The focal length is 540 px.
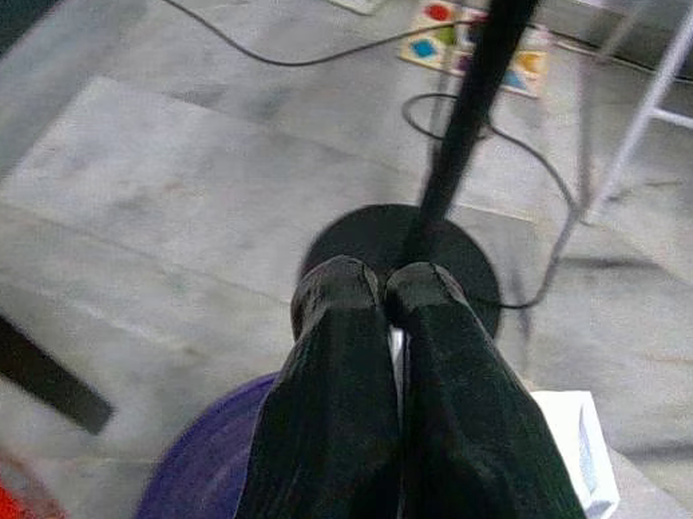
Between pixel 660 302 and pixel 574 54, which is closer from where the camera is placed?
pixel 660 302

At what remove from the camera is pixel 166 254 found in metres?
0.787

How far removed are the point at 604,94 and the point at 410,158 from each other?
41.0 centimetres

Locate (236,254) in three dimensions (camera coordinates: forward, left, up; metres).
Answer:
(0.798, 0.164, 0.007)

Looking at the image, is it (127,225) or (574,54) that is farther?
(574,54)

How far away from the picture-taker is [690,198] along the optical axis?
3.013ft

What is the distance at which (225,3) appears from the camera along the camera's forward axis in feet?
3.411

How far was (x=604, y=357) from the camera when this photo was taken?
774 millimetres

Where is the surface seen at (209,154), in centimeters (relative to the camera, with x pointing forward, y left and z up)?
(87.3, 22.3, 17.1)

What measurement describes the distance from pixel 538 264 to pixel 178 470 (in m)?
0.612

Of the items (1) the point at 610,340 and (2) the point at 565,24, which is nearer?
(1) the point at 610,340

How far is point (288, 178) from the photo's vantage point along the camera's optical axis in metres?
0.866

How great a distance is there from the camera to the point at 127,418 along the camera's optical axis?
671 millimetres

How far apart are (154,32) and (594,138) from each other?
2.682 ft

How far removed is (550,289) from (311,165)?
0.419 metres

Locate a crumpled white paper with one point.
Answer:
[574,451]

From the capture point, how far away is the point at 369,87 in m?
0.971

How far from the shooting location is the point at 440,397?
0.202ft
